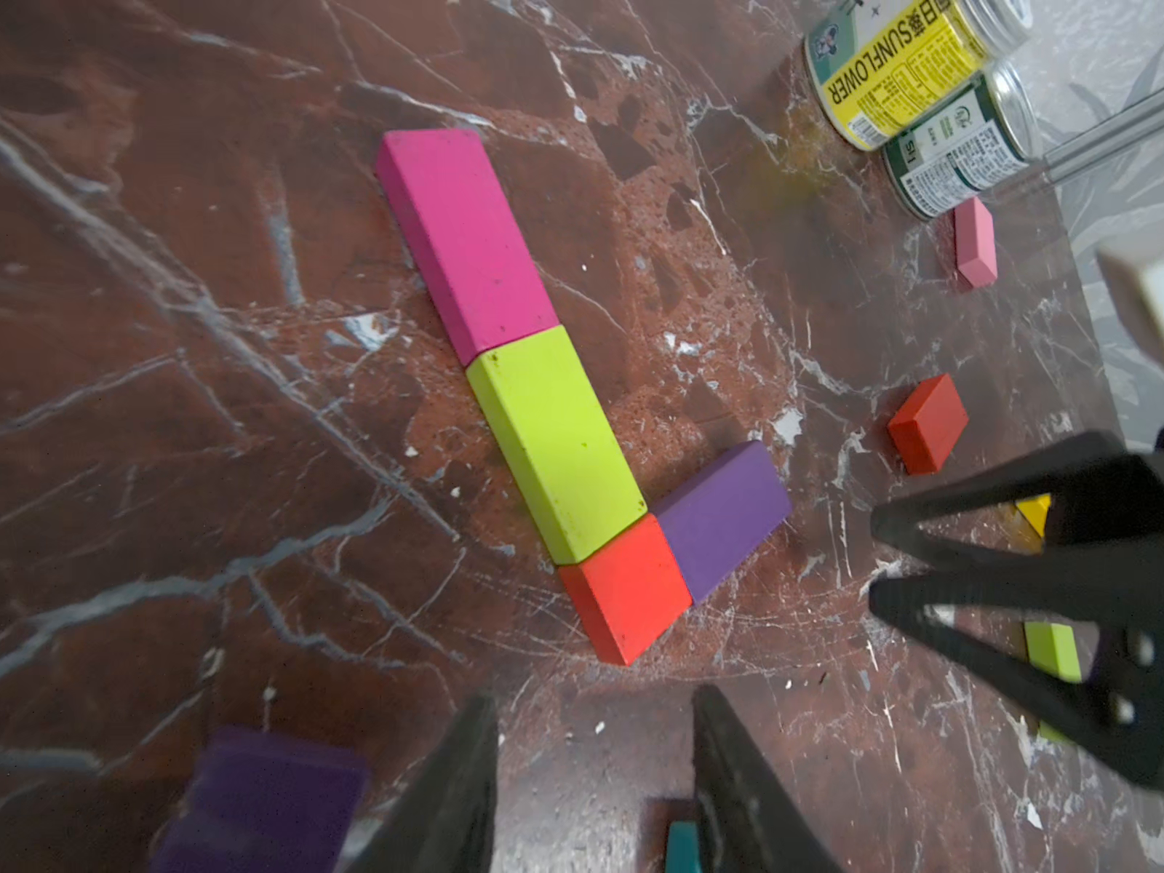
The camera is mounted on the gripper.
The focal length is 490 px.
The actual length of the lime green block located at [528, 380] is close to 5.9 centimetres.
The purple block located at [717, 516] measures 3.2 centimetres across.
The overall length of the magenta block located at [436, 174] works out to 6.0 centimetres.
